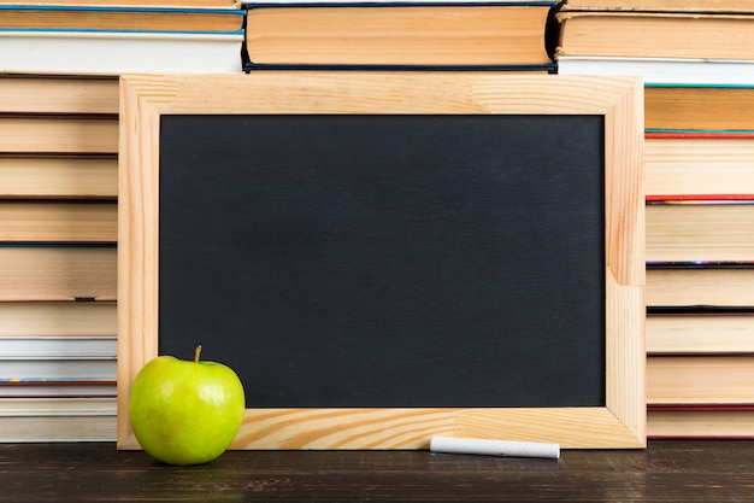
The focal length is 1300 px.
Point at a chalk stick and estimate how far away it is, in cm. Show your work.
Location: (494, 448)
Edge pixels: (430, 444), (559, 451)
Size in the image = √((559 − 430)² + (451 − 444)²) = 129 px
Actual size ≈ 8.4 cm
Depth = focal length × actual size / size in the image = 1300 × 8.4 / 129 = 84.7 cm
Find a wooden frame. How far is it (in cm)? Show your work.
Location: (396, 100)
Edge pixels: (122, 198), (642, 288)
Size in the image = √((642 − 122)² + (288 − 198)²) = 528 px
Actual size ≈ 35.4 cm
Depth = focal length × actual size / size in the image = 1300 × 35.4 / 528 = 87.2 cm
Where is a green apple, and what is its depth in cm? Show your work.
Location: (186, 409)
Edge pixels: (129, 411), (245, 407)
Size in the image = √((245 − 129)² + (411 − 407)²) = 116 px
Actual size ≈ 7.2 cm
Depth = focal length × actual size / size in the image = 1300 × 7.2 / 116 = 80.7 cm
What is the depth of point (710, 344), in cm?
90.4
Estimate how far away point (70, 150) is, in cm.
90.1
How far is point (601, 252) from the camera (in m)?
0.88
